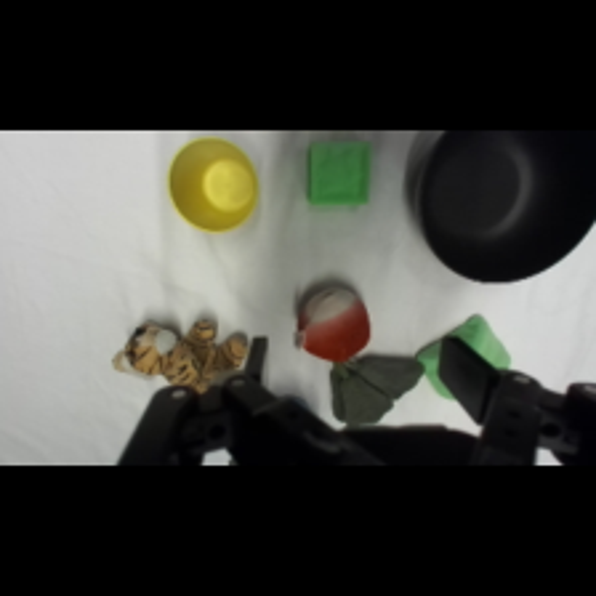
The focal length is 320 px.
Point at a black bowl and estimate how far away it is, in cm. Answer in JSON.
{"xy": [493, 206], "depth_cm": 35.8}
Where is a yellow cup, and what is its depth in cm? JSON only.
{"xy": [214, 184], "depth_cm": 35.0}
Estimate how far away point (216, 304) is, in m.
0.39
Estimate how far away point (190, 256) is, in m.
0.38
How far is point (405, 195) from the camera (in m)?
0.36
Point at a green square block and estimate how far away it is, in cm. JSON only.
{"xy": [339, 171], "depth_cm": 30.3}
